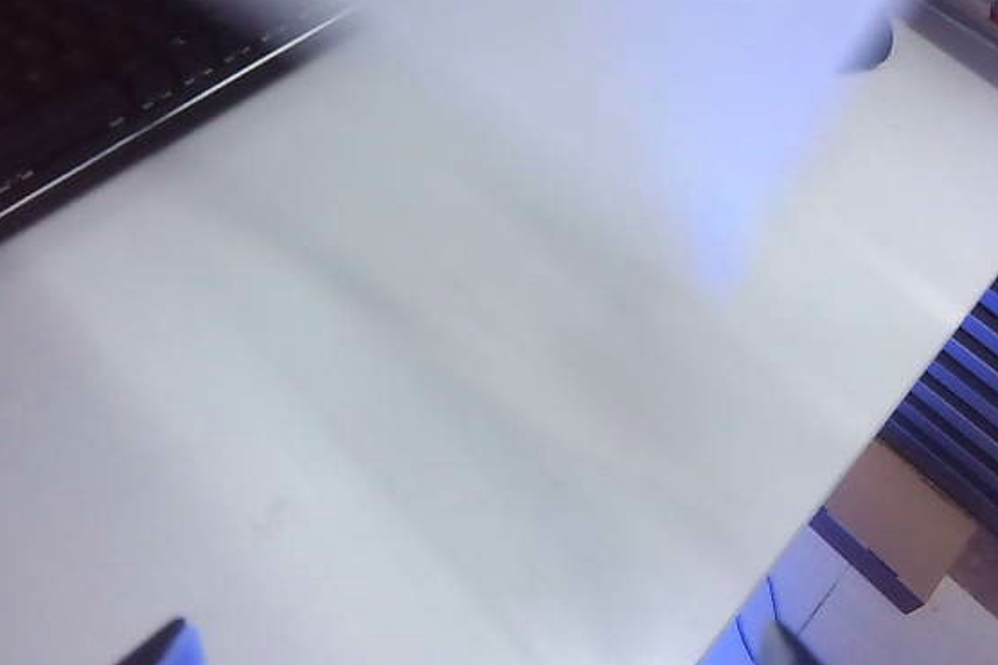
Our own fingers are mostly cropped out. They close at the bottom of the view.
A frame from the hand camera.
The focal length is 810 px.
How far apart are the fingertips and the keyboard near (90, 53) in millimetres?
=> 367 millimeters.
